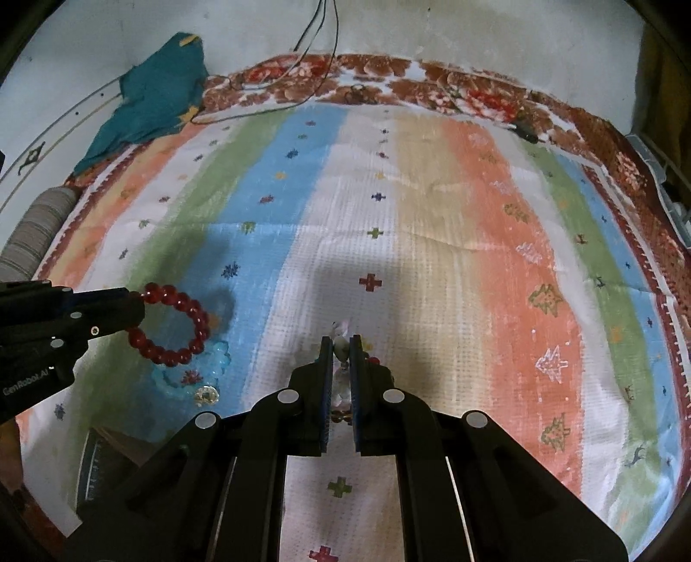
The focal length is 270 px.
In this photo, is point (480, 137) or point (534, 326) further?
point (480, 137)

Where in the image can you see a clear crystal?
[206,394]

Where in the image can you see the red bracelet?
(173, 324)

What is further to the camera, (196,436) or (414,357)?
(414,357)

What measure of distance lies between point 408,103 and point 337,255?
1.653 feet

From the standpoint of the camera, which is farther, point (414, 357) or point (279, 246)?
point (279, 246)

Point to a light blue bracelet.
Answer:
(212, 359)

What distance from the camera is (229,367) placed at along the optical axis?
202mm

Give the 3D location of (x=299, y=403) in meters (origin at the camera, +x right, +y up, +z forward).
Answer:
(-0.014, -0.037, 0.076)

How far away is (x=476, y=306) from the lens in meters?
0.22

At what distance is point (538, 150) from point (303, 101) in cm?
57.1

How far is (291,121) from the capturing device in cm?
46.3

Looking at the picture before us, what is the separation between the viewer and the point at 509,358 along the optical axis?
197mm

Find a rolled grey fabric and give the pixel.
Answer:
(39, 225)

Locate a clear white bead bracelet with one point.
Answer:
(341,342)

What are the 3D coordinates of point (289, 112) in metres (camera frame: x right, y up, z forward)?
(-0.123, 0.379, 0.497)

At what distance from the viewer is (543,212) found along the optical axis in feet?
1.01

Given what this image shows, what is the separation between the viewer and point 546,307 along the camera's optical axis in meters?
0.22

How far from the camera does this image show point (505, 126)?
0.48 metres

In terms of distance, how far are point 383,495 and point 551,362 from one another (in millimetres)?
192

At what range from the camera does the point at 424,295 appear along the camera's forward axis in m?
0.23

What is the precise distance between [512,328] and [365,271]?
0.15 metres
